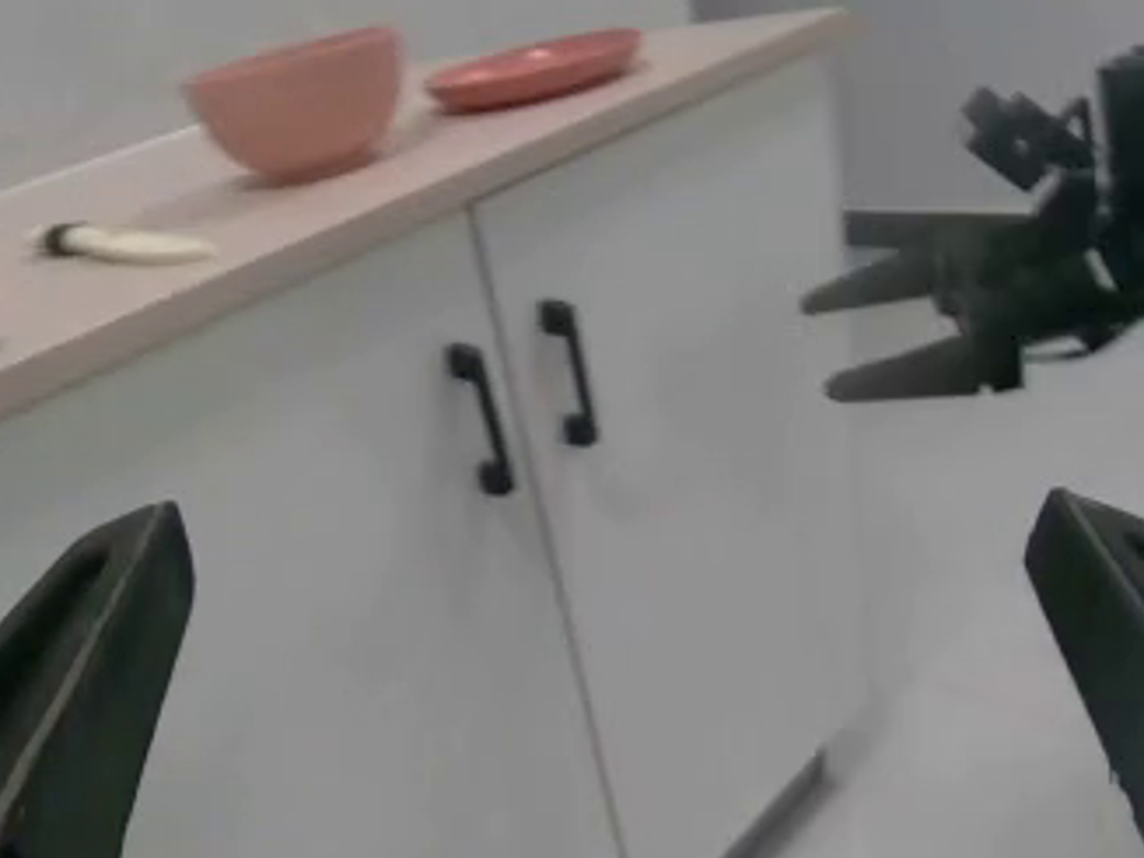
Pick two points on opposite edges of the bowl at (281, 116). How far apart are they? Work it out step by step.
Physical span ≈ 12.7 cm
Edges: (212, 134), (402, 87)
Apparent span = √((402 - 212)² + (134 - 87)²) = 196 px
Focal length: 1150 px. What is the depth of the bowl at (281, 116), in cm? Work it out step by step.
Depth = focal length · physical span / apparent span = 1150 · 12.7 / 196 = 74.5 cm
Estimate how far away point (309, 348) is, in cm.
64.5
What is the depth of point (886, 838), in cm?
122.9
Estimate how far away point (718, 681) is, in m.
1.054
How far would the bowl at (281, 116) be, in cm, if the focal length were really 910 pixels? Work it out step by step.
Depth = focal length · physical span / apparent span = 910 · 12.7 / 196 = 59.0 cm
